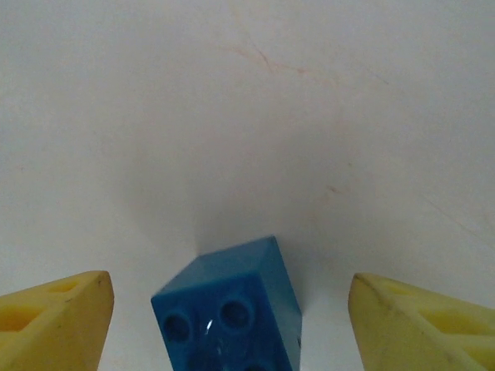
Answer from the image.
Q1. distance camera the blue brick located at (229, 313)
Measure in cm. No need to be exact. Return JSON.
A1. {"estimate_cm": 8}

